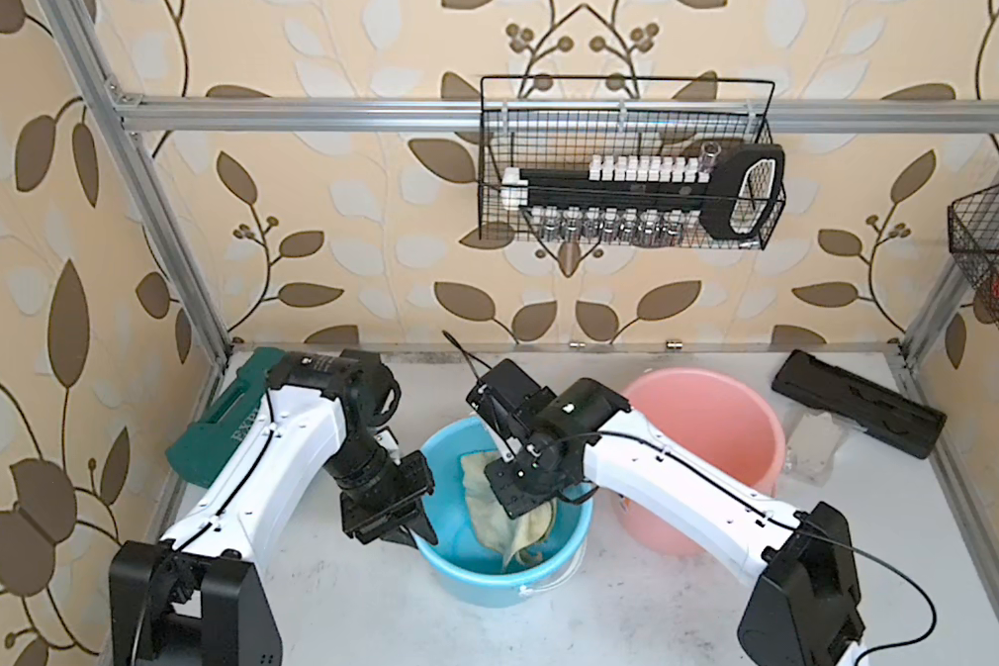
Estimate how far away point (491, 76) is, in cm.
87.9
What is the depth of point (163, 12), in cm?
86.0
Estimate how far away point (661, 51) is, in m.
0.883
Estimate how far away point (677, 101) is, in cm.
93.1
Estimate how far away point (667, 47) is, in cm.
87.7
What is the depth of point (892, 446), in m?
1.090
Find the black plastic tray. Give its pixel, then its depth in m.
(911, 427), 1.093 m
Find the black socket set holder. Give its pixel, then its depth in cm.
(734, 188), 84.7 cm
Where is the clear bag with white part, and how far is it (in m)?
(810, 457), 1.039 m
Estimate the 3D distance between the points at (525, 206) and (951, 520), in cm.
73.6
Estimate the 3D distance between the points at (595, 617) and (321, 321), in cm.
67.1
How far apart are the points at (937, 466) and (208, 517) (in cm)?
102.5
